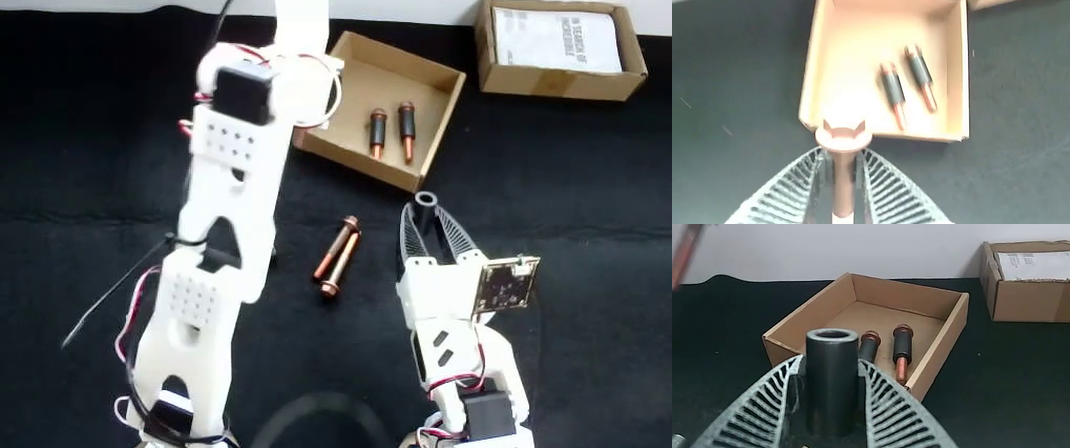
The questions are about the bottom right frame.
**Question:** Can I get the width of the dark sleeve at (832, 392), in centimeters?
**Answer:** 1.9 cm

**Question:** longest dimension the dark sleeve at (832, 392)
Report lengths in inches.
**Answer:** 1.6 in

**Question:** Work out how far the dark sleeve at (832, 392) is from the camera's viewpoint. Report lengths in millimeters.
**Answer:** 118 mm

